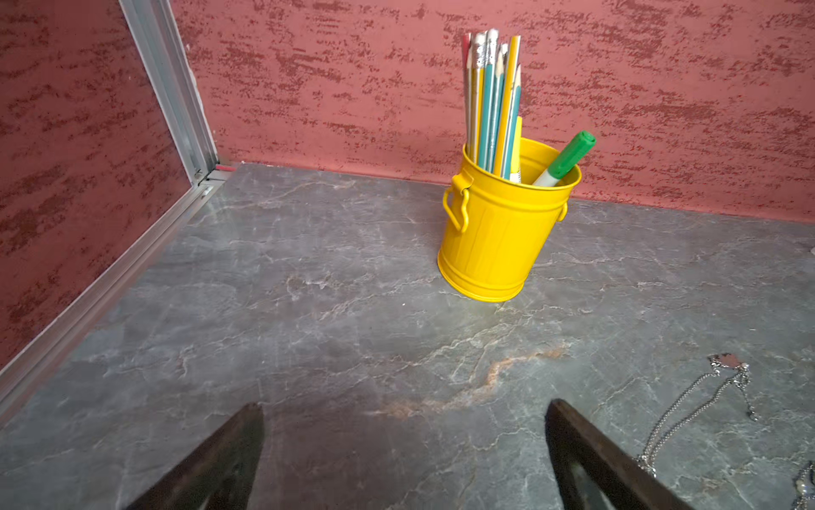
I need the approach-axis distance from the fingertips to the green marker at (573,154). (Unit: m) Tell me briefly.

Roughly 0.166 metres ahead of the tips.

What horizontal-and-vertical displacement aligns the gripper with the green marker at (573,154) in m? Answer in a sentence.

Adjust 0.130 metres to the right and 0.052 metres up.

